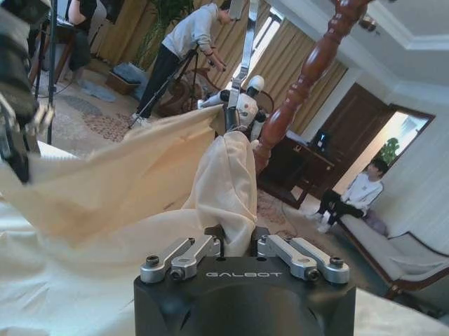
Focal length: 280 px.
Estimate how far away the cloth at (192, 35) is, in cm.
290.0
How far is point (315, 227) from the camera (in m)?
3.595
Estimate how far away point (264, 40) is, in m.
4.884
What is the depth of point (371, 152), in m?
4.862
